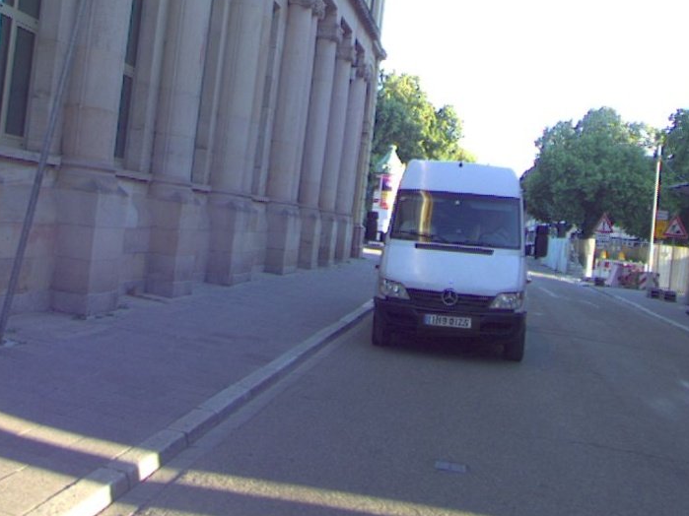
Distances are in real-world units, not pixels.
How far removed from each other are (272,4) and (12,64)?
26.2ft

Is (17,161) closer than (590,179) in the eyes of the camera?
Yes

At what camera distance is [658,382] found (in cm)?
1201

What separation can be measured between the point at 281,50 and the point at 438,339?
8.84 m

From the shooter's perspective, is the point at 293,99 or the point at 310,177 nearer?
the point at 293,99

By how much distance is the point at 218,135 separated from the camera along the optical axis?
16154mm

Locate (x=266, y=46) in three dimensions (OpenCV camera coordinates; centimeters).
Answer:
(-141, -360, 1697)

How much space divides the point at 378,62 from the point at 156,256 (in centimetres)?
2256

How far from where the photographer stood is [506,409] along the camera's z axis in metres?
8.92

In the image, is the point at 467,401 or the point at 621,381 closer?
the point at 467,401

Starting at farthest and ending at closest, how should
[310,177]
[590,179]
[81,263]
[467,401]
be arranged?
1. [590,179]
2. [310,177]
3. [81,263]
4. [467,401]

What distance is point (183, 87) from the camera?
13166 mm

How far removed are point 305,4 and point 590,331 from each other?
8602 mm

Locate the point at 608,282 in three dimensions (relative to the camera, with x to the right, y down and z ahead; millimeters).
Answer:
(11178, 947, 43235)

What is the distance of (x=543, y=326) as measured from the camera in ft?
58.6

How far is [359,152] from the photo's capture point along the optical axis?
101 ft

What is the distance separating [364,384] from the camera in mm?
9364

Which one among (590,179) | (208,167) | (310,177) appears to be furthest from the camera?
(590,179)

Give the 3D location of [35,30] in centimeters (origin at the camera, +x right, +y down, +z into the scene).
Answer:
(-325, -231, 986)

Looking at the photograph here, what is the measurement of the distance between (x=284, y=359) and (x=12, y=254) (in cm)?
286

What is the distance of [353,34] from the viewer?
88.4ft

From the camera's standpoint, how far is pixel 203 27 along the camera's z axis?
13.3 metres

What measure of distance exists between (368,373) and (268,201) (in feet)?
36.0
